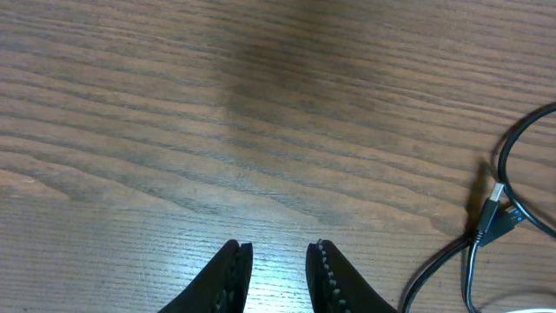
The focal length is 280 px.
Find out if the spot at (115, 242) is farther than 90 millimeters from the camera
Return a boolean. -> True
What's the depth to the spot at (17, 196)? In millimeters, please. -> Close to 175 millimeters.
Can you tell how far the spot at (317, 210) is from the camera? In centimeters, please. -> I'd estimate 19.1 centimeters.
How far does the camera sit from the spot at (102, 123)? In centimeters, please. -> Somewhere near 17.6 centimeters.
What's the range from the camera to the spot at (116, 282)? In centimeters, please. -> The camera is 18.4 centimeters from the spot at (116, 282).
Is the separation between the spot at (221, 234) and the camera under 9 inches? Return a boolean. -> True
